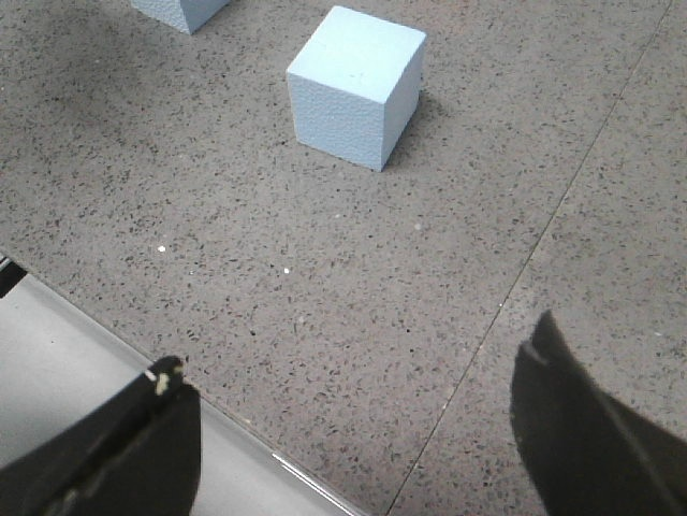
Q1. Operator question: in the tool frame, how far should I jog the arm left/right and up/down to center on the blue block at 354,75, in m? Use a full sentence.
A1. The gripper should go 0.003 meters to the right and 0.056 meters up.

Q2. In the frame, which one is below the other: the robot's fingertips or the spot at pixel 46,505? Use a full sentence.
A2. The spot at pixel 46,505 appears below the robot's fingertips in the frame.

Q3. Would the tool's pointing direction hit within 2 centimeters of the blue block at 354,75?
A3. No

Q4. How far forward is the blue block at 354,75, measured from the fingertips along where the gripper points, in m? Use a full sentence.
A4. The axial distance from the jaws to the blue block at 354,75 is 0.200 meters.

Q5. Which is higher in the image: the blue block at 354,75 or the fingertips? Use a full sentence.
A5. The blue block at 354,75 is higher in the image.

